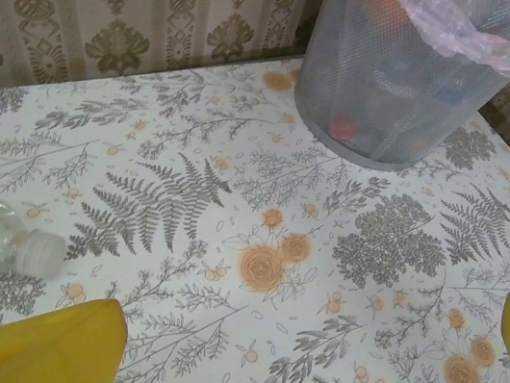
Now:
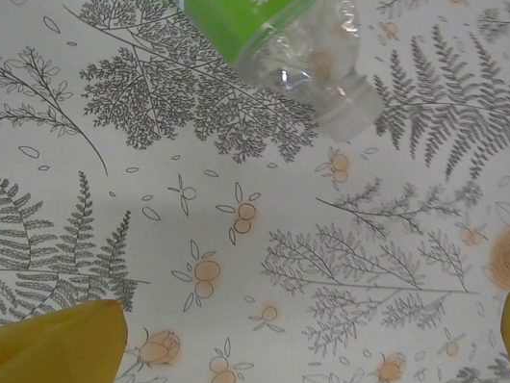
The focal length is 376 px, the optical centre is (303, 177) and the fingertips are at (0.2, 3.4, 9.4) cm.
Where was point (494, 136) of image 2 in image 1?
[193, 205]
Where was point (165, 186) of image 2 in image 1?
out of view
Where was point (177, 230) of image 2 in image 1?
out of view
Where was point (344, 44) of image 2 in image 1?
[0, 225]
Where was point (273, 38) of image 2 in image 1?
out of view
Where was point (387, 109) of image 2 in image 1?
[96, 237]
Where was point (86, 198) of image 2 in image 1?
out of view
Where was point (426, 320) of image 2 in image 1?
[215, 350]
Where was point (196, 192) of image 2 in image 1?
out of view
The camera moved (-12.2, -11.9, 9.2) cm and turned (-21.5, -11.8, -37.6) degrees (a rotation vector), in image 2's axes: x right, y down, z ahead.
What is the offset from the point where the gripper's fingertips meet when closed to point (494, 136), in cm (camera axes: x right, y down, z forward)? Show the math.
Match in image 1: (193, 205)
Lens distortion: small
Without the rotation = (193, 205) rotated by (21.5, 11.8, 37.6) degrees = (316, 20)
Parallax in x = 316 - 494 = -178 px
Pixels from centre = 316 - 303 = 13 px
Depth = (focal length · move right - pixels from centre · move ahead) / parallax = (376 · (-12.2) - 13 · 9.2) / (-178) = (-4587.2 - 119.6) / (-178) = -4706.8 / (-178) = 26.4 cm
Right of the camera ≈ 13.5 cm
Down from the camera ≈ -3.0 cm
From the fingertips = (right, down, depth) - fingertips = (13.5, -3.0, 26.4) - (0.2, 3.4, 9.4) = (13.3, -6.4, 17.0) cm
Would closing now pinch that exact spot? no
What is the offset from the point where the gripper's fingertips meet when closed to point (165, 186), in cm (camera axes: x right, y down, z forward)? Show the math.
Match in image 1: out of view, so can't triangulate
Depth ≈ 18.9 cm
Right of the camera = (x - centre x) · depth / focal length = (165 - 303) · 18.9 / 376 = -6.9 cm
Down from the camera = (y - centre y) · depth / focal length = (186 - 177) · 18.9 / 376 = 0.5 cm
From the fingertips = (right, down, depth) - fingertips = (-6.9, 0.5, 18.9) - (0.2, 3.4, 9.4) = (-7.1, -2.9, 9.5) cm
Would closing now pinch that exact spot? no
